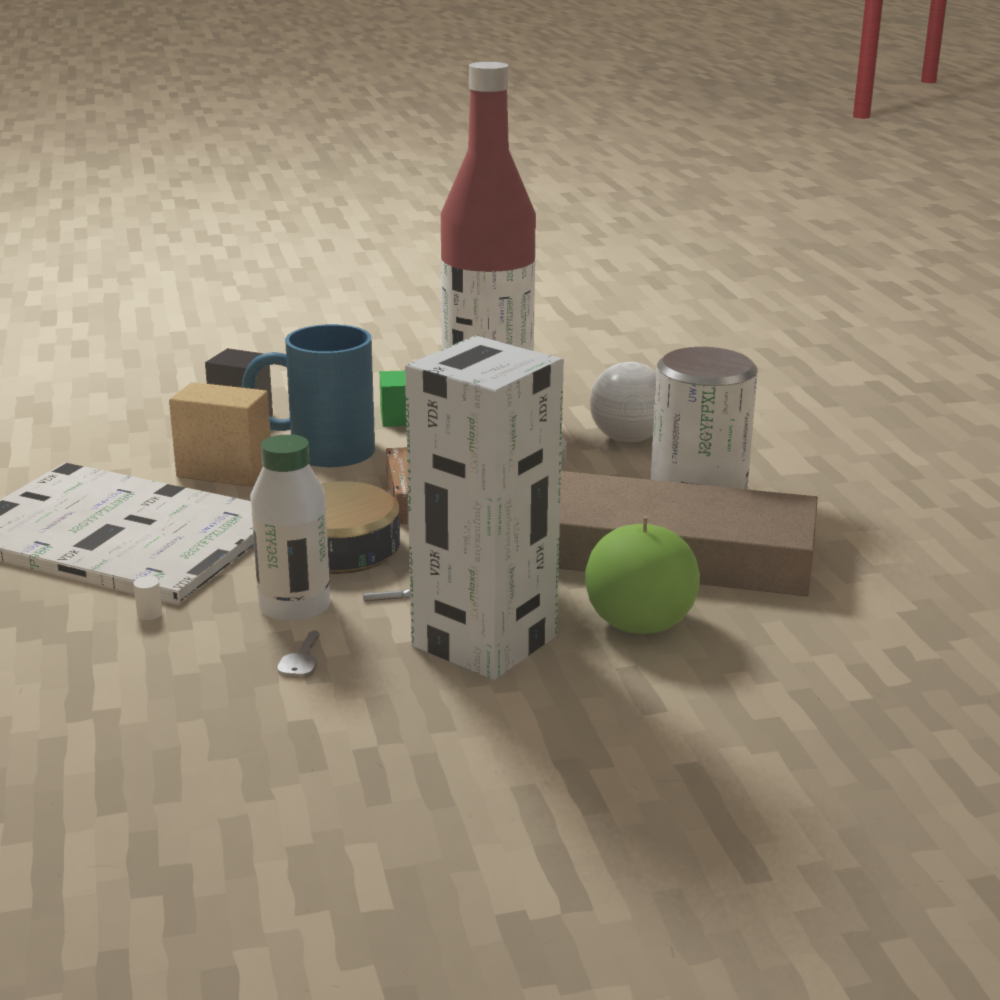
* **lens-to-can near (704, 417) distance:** 1.087 m.
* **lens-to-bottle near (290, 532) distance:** 0.952 m.
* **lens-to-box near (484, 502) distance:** 0.869 m.
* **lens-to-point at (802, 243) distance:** 1.791 m.
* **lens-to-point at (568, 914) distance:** 0.728 m.
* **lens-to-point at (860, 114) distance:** 2.456 m.
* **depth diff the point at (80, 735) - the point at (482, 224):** -0.295 m.
